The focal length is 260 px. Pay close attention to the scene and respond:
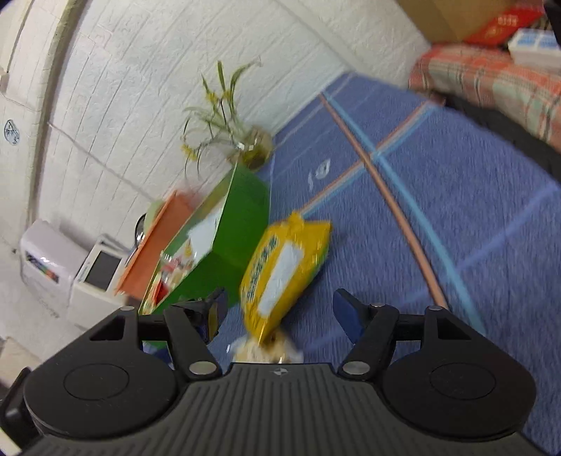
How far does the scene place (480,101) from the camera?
0.286 metres

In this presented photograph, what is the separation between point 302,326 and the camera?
0.183 metres

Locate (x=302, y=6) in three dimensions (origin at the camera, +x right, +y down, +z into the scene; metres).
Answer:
(0.043, -0.472, 0.405)

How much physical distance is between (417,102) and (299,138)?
251 millimetres

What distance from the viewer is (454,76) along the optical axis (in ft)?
1.058

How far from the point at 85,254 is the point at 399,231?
1.015 meters

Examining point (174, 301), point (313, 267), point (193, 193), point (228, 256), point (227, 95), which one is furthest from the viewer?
point (193, 193)

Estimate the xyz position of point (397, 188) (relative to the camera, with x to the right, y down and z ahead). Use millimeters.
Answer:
(88, -31, 185)

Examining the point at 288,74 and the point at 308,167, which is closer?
the point at 308,167

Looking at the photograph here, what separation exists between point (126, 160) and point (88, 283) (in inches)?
16.89

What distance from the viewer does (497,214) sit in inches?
4.20

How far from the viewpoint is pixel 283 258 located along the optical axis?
19.2cm

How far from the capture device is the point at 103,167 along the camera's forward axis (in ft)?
2.115

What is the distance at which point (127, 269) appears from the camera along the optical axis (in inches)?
20.53

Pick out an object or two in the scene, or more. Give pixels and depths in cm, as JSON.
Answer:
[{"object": "yellow bag", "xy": [284, 267], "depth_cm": 19.0}, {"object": "orange basin", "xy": [158, 242], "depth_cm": 52.9}]

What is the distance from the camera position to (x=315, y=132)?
0.402 metres

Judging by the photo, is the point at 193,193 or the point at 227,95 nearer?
the point at 227,95

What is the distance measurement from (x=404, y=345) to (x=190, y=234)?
0.272 m
